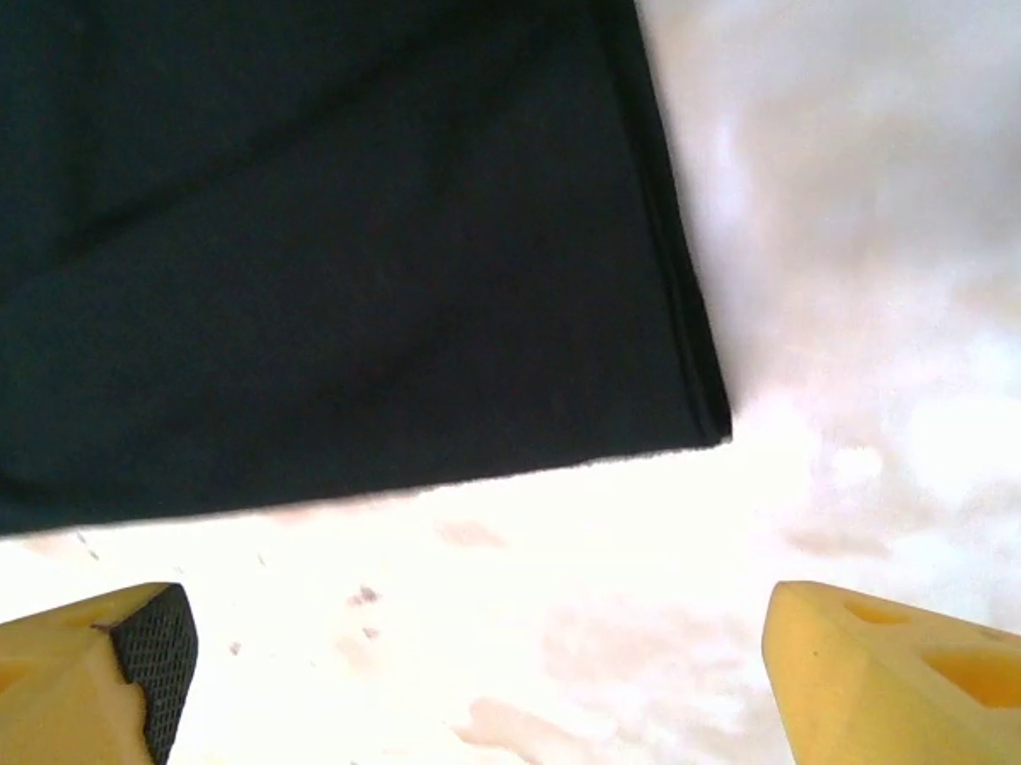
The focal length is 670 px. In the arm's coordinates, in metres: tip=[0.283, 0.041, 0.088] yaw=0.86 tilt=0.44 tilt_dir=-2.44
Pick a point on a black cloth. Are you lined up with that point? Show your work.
Black cloth: pixel (306, 222)
Going straight down, the gripper lands at: (613, 400)
Gap right in the picture ≈ -0.085 m
Gap up in the picture ≈ 0.035 m
Picture right, in the arm's axes = (cos(yaw), sin(yaw)) = (cos(0.86), sin(0.86)) = (0.652, 0.758)
Picture up, in the arm's axes = (-sin(yaw), cos(yaw)) = (-0.758, 0.652)
Move = gap right * picture right + gap up * picture up = -0.085 * (0.652, 0.758) + 0.035 * (-0.758, 0.652) = (-0.082, -0.042) m
Target = tip + move = (0.283, 0.041) + (-0.082, -0.042) = (0.201, -0.001) m
Distance to move = sqrt((-0.082)^2 + (-0.042)^2) = 0.092 m
Lined up (within 0.02 m)? 0.092 >= 0.02, so no
